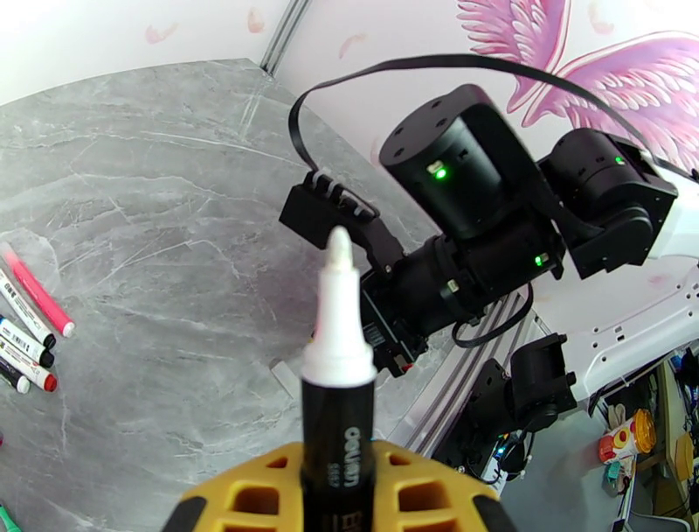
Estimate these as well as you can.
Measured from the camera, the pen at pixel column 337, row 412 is 2.4 inches away.
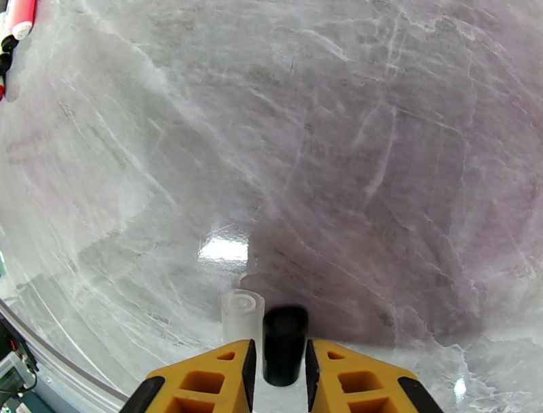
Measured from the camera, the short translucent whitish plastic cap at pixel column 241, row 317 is 3.8 inches away.
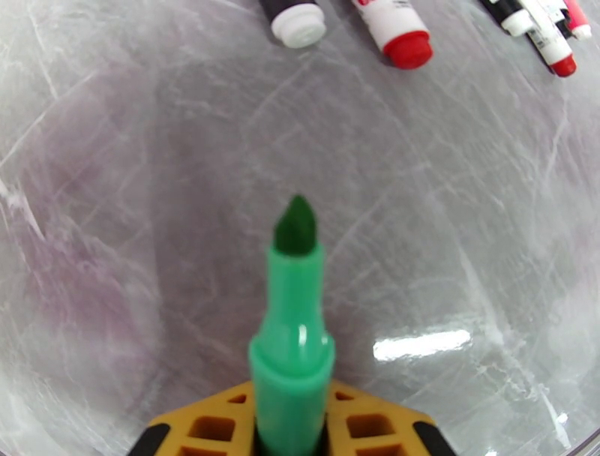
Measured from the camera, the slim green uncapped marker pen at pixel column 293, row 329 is 2.2 inches away.
